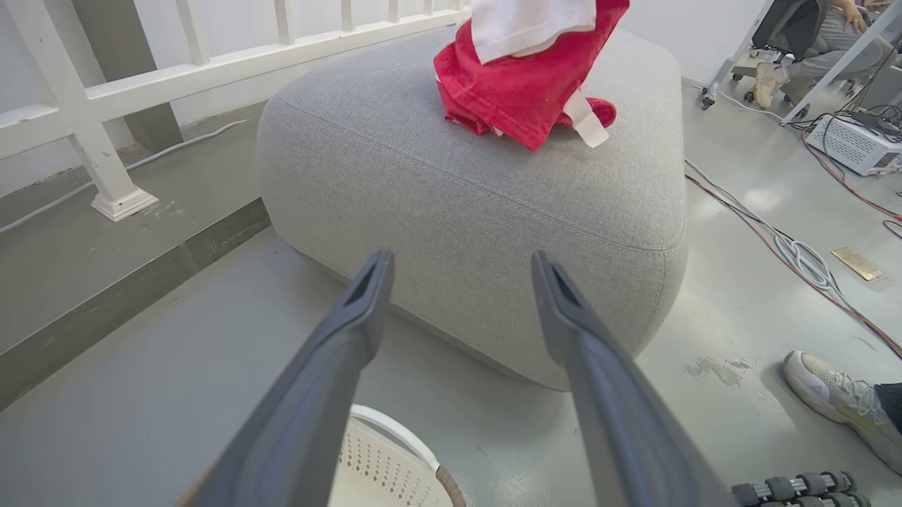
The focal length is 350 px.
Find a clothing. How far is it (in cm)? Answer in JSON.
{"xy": [521, 92], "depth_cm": 32.4}
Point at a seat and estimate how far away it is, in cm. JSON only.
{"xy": [423, 197], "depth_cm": 35.2}
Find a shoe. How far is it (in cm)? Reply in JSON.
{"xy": [831, 394], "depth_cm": 57.4}
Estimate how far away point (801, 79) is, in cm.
175.0
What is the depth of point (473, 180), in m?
0.34
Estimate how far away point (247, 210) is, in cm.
61.1
